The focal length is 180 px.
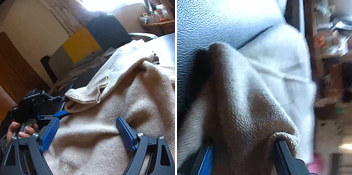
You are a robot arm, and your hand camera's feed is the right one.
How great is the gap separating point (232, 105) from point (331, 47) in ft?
4.79

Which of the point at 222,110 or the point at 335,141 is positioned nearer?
the point at 222,110

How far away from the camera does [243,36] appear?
20.2cm

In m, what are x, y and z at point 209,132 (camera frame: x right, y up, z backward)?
(-0.039, -0.032, -0.121)

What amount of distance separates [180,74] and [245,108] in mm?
54

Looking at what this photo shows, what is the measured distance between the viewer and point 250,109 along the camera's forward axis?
0.426ft

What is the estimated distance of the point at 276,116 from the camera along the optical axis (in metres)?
0.13

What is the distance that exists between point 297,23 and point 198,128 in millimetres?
709

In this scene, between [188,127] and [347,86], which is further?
[347,86]

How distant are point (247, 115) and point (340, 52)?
152.6 centimetres

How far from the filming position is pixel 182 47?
0.397 ft

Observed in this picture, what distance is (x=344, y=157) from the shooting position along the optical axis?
2556 mm

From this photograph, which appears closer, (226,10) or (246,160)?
(246,160)

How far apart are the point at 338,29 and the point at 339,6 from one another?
0.678ft

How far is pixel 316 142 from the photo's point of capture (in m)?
2.69

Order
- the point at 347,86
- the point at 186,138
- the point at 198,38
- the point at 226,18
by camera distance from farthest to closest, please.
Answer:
the point at 347,86 > the point at 226,18 > the point at 198,38 > the point at 186,138

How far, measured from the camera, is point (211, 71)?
139 millimetres

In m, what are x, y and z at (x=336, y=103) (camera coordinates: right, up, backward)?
(1.081, -0.230, -2.514)

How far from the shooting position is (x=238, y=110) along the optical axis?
12.2cm

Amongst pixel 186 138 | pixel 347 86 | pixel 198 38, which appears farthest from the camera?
pixel 347 86

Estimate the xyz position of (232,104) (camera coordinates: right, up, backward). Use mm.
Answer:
(-22, -12, -122)

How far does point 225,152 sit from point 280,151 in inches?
1.88

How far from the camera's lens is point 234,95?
12.5 cm
